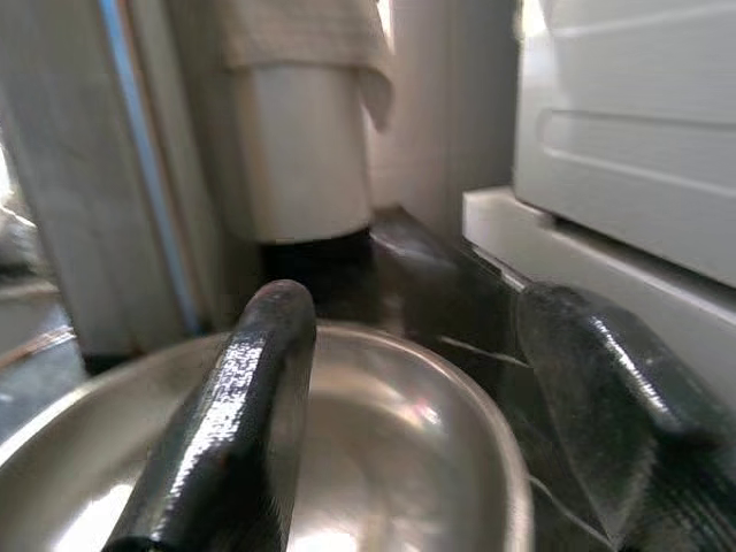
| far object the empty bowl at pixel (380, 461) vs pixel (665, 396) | the empty bowl at pixel (380, 461) |
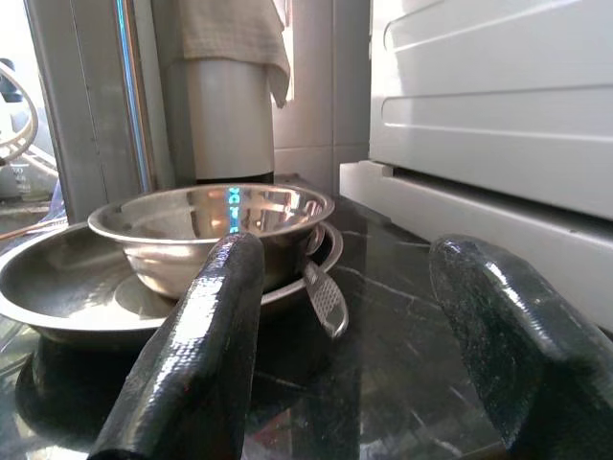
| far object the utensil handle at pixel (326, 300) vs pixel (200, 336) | the utensil handle at pixel (326, 300) |
